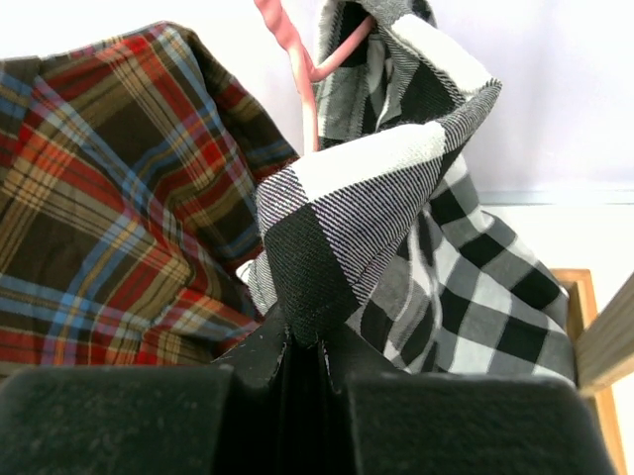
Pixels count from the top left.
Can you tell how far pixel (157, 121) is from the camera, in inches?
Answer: 12.3
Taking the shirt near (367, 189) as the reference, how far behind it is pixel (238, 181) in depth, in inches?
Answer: 12.5
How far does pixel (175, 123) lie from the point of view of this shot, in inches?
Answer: 12.8
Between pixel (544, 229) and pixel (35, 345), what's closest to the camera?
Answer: pixel (35, 345)
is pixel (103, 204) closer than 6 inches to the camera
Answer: no
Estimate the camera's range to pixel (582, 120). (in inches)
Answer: 18.0
